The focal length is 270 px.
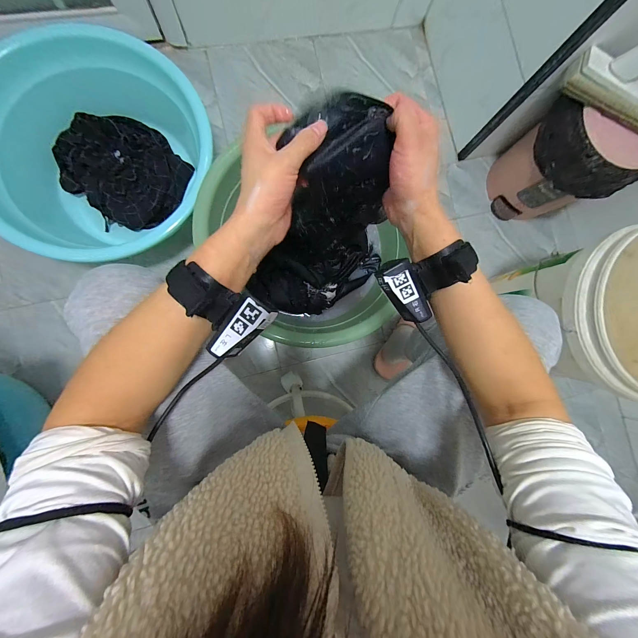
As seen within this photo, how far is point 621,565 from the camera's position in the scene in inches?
6.36

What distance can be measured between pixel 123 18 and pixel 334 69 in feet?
1.775

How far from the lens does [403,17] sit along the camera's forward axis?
797mm

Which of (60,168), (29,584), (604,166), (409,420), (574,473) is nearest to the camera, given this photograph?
(29,584)

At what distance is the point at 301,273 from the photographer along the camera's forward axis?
68.2 centimetres

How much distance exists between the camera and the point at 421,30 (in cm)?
82.6

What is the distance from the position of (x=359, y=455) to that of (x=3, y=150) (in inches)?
35.10

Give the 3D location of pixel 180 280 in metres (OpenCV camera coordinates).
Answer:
(-0.117, -0.032, 0.232)

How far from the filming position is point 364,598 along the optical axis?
16.8 centimetres

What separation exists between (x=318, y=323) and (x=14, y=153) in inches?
29.53

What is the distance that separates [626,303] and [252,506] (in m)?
0.892

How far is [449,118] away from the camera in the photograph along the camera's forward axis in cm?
84.0

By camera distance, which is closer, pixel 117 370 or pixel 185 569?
pixel 185 569

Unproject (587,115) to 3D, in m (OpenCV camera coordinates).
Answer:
(0.539, -0.408, 0.549)

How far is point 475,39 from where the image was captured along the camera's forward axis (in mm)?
682

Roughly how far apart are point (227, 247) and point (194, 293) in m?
0.048

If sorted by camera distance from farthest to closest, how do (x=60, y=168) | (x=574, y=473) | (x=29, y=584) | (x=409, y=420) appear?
(x=60, y=168)
(x=409, y=420)
(x=574, y=473)
(x=29, y=584)

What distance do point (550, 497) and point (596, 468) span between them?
4.6 centimetres

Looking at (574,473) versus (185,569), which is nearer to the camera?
(185,569)

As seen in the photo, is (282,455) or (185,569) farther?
(282,455)

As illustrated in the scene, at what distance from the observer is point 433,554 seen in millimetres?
185

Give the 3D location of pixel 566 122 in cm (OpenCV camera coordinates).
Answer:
(52.8, -41.9, 58.2)

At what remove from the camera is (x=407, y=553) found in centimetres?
18.2
